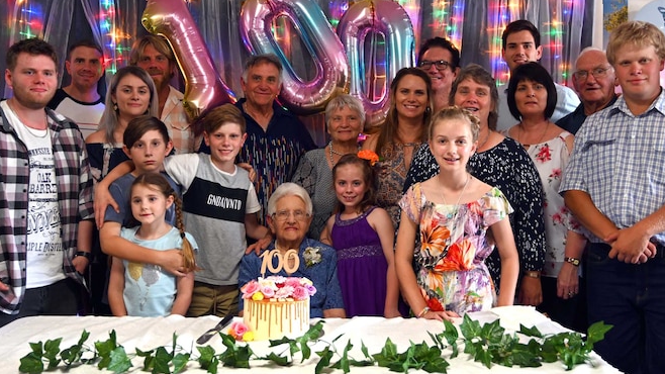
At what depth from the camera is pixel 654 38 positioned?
2.83 meters

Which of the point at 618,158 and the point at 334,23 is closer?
the point at 618,158

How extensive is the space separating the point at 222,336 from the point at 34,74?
4.78 ft

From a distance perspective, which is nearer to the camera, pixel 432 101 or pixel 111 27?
pixel 432 101

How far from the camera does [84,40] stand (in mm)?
4150

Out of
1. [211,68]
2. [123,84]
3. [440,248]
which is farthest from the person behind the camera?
[211,68]

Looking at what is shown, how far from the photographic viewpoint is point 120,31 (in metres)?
4.64

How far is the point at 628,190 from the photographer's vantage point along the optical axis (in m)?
2.83

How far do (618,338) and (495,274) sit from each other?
1.76 feet

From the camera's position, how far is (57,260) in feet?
9.73

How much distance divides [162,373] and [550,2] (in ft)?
12.7

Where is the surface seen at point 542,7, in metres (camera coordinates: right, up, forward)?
(1.37, 1.17, 4.77)

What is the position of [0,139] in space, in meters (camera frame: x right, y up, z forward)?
(-1.27, 0.18, 2.80)

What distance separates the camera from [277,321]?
216 centimetres

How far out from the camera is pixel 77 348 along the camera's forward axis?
192 cm

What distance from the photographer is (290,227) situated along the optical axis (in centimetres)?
306

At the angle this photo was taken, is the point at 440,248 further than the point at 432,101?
No

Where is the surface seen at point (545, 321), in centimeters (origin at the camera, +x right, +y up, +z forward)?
(67, -42, 231)

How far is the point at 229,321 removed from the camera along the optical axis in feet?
7.58

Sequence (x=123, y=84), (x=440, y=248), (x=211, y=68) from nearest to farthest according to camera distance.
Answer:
(x=440, y=248) < (x=123, y=84) < (x=211, y=68)

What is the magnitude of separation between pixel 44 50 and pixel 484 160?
6.01 feet

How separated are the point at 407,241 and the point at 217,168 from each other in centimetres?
97

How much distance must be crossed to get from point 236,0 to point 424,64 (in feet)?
4.74
